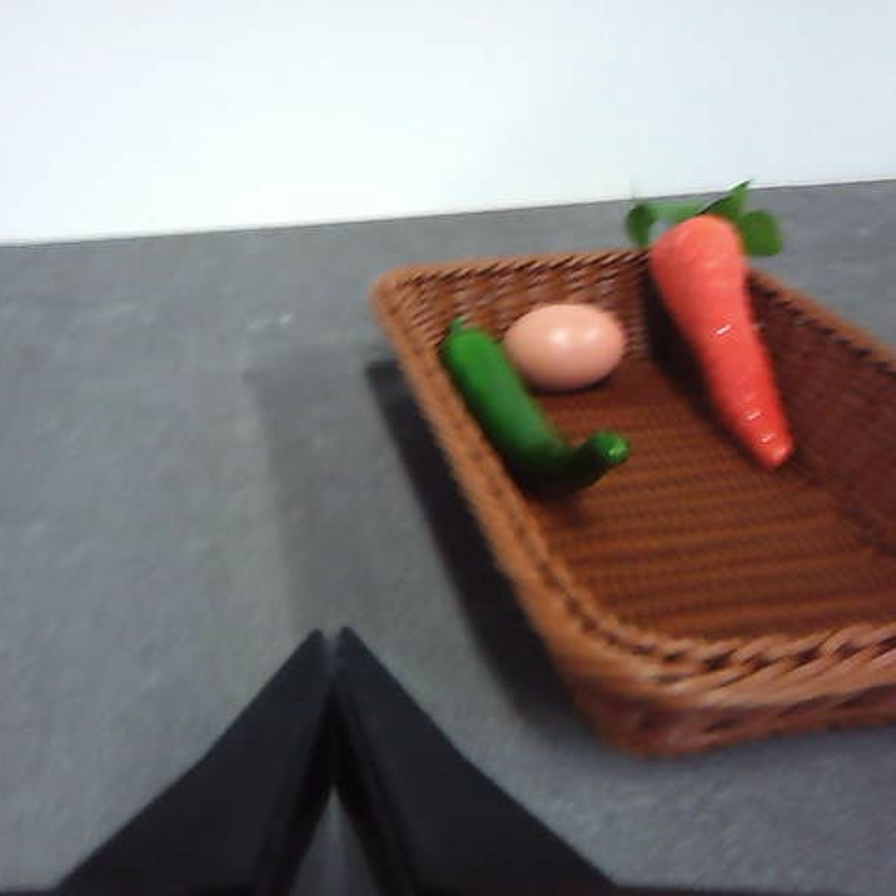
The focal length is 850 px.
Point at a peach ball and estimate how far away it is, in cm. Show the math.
Location: (562, 344)
Edges: (504, 348), (626, 348)
Apparent size = 626 - 504 = 122 px
True size ≈ 5.8 cm
Distance = focal length × true size / apparent size = 850 × 5.8 / 122 = 40.4 cm
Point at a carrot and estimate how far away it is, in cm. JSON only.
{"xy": [721, 327], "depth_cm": 39.3}
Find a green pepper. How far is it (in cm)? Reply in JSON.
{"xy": [516, 409], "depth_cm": 36.6}
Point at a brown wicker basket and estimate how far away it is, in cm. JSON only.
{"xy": [693, 562], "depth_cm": 31.6}
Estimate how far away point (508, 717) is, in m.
0.271
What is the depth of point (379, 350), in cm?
50.9
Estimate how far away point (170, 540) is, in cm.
35.5
